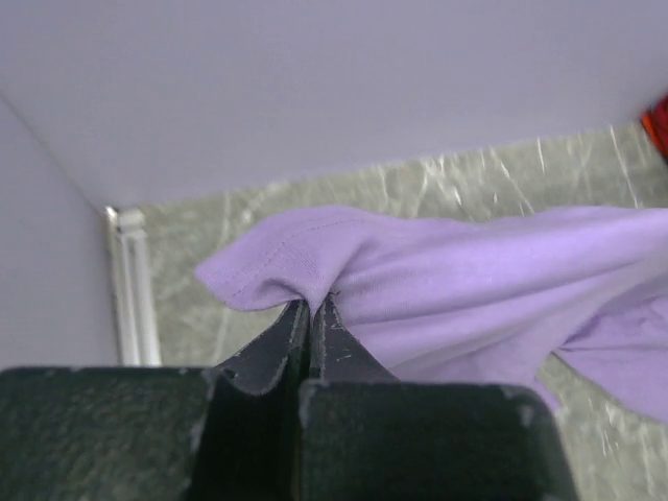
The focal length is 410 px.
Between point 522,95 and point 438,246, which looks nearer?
point 438,246

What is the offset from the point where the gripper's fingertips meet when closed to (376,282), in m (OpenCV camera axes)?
(0.024, -0.006, 0.017)

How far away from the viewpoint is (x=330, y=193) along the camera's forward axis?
591mm

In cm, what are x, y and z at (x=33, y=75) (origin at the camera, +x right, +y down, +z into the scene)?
(-26.5, -15.8, 35.9)

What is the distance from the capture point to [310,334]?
107mm

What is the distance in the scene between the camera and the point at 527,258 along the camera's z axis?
17.7 cm

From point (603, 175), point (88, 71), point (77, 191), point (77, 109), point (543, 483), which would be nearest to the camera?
point (543, 483)

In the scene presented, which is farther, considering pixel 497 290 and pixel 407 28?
pixel 407 28

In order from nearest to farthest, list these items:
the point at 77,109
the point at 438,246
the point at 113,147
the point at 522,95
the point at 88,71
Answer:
the point at 438,246, the point at 88,71, the point at 77,109, the point at 113,147, the point at 522,95

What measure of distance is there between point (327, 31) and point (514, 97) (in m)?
0.311

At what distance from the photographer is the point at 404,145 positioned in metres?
0.602

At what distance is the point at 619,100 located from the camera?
644 mm

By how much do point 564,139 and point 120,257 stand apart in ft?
2.342

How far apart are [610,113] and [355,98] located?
474 mm

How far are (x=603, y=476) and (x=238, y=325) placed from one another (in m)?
0.476

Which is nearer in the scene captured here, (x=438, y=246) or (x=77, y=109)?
(x=438, y=246)

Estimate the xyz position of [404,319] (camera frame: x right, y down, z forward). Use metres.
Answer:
(0.031, 0.029, 0.175)

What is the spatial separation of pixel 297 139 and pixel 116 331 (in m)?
0.328

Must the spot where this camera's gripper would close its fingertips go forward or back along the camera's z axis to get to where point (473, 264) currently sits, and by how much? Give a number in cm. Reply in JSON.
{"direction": "forward", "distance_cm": 2.4}

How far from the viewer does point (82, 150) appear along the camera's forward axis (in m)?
0.451

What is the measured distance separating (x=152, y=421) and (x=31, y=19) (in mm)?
412

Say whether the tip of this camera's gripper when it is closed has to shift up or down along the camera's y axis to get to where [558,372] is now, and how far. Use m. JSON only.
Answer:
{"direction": "down", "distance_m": 0.137}

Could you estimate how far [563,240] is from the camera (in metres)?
0.180

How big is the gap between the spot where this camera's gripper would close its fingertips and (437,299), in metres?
0.055

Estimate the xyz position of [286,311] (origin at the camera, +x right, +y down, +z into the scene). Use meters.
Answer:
(-0.013, 0.017, 0.120)

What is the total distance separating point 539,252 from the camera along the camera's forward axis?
17.8 cm

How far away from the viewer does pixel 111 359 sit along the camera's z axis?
0.466 metres
